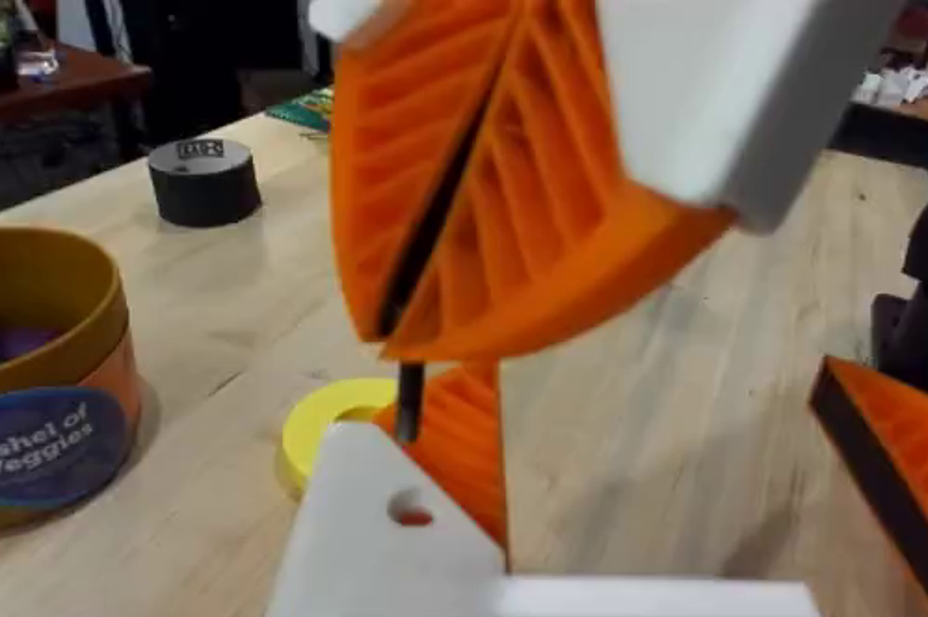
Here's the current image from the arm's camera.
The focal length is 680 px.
Operator: Seen from the camera, which is farther off, the bucket at pixel (23,380) or the screw at pixel (408,394)?
Robot: The bucket
Operator: How far back from the lens is the white holder at pixel (384,547)? A rough figure will do.
Robot: 99 mm
Operator: More than 100 mm wide: is that true of the black tape roll at pixel (205,181)? (yes/no)
Robot: No
Operator: If you stretched a string from the white holder at pixel (384,547) straight to the bucket at pixel (23,380), how long would it be? A rough figure will do.
Robot: 253 mm
Operator: Distance from the screw at pixel (408,394) to the black tape roll at pixel (205,181)? A rough figure will do.
Robot: 516 mm
